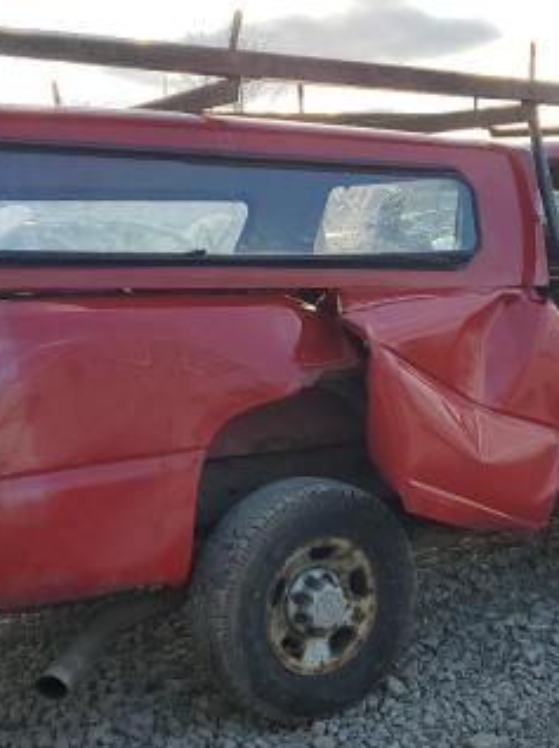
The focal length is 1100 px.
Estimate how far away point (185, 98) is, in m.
4.02
